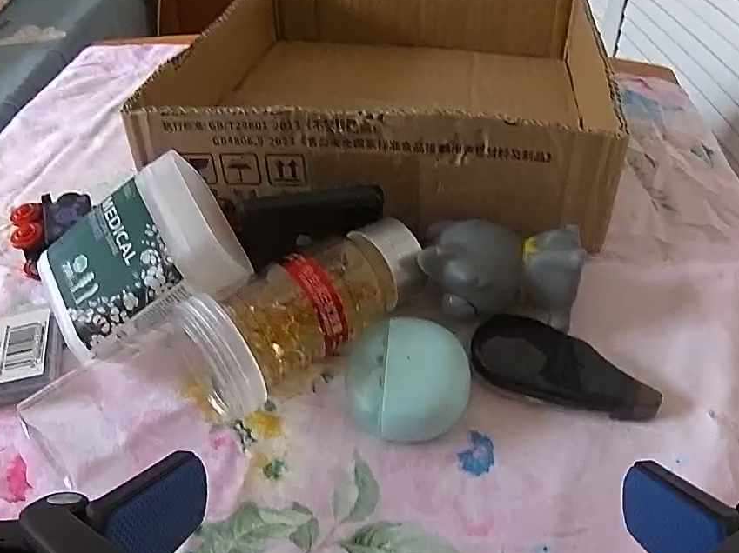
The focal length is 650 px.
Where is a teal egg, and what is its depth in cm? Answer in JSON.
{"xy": [409, 382], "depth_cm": 25.4}
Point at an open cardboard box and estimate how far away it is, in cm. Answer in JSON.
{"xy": [387, 151], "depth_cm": 30.1}
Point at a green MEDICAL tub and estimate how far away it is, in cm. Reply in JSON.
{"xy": [139, 256], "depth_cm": 25.0}
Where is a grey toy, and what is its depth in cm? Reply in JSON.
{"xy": [500, 273], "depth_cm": 28.1}
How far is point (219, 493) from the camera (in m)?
0.238
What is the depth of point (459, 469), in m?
0.251
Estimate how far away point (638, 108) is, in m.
0.462
